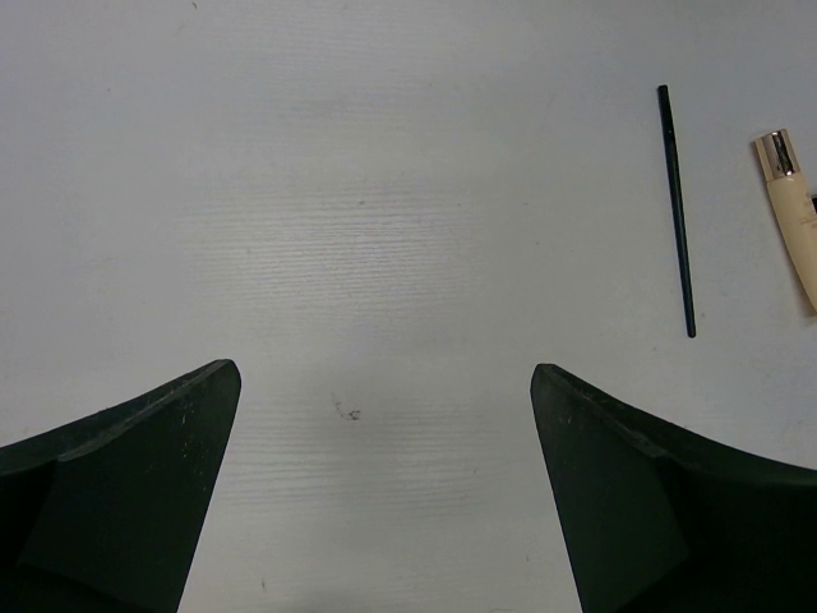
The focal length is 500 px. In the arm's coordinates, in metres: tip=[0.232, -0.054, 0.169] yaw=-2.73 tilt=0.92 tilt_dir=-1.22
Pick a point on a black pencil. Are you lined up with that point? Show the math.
Black pencil: pixel (673, 173)
Where the gripper would land if lowered straight down: (373, 351)
Gap right in the image ~ 0.190 m
Gap up in the image ~ 0.113 m
Image right, in the arm's axes = (cos(yaw), sin(yaw)) = (cos(-2.73), sin(-2.73)) = (-0.916, -0.400)
Image up, in the arm's axes = (-sin(yaw), cos(yaw)) = (0.400, -0.916)
Move = gap right * image right + gap up * image up = 0.190 * (-0.916, -0.400) + 0.113 * (0.400, -0.916) = (-0.129, -0.180) m
Target = tip + move = (0.232, -0.054) + (-0.129, -0.180) = (0.103, -0.234) m
Length of the move = sqrt((-0.129)**2 + (-0.180)**2) = 0.221 m
Lined up (within 0.02 m)? 0.221 >= 0.02, so no
